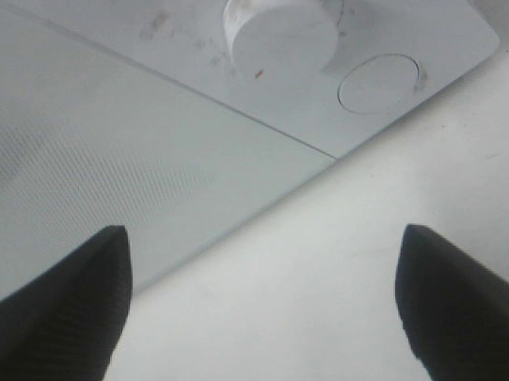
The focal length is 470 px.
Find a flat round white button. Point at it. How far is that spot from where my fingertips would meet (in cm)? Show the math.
Where the fingertips would meet: pixel (261, 259), depth ≈ 12.0 cm
Flat round white button: pixel (378, 83), depth ≈ 20.3 cm
Ahead = object depth - fingertip depth = 20.3 - 12.0 = 8.3 cm
Right of the fingertips ≈ 5.1 cm
Down from the fingertips ≈ -5.5 cm
Total distance = sqrt(ahead^2 + right^2 + down^2) = sqrt(8.3^2 + 5.1^2 + (-5.5)^2) = 11.2 cm
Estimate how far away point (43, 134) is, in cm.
19.3
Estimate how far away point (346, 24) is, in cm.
17.4
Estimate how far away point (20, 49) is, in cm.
15.8
